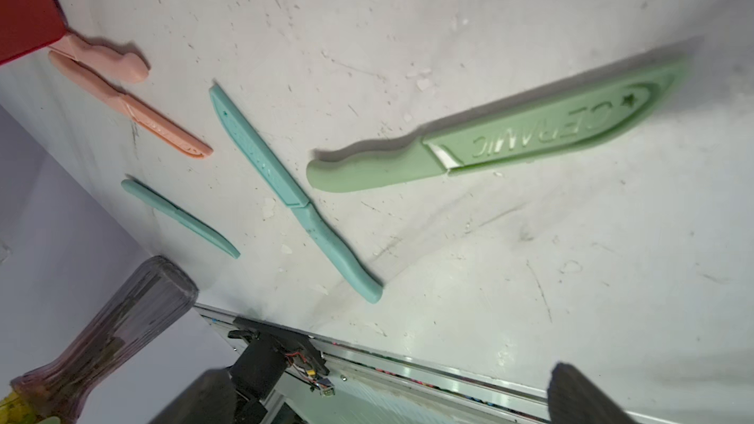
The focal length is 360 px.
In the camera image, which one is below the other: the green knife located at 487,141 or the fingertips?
the fingertips
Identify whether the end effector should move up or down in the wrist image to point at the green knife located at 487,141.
up
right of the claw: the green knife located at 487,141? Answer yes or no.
yes
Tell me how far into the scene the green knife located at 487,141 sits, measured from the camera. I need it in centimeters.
13.8
